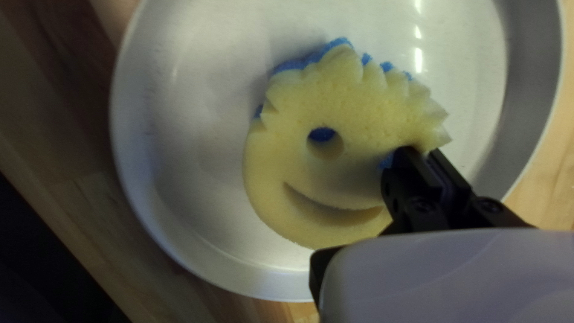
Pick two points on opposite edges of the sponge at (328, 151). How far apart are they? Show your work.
Real size ~ 10.0 cm
Edges: (272, 229), (391, 67)
Size in the image = sqrt((391 - 272)**2 + (229 - 67)**2) = 201 px
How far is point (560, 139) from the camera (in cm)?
24.2
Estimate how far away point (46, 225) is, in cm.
19.1
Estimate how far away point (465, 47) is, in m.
0.182
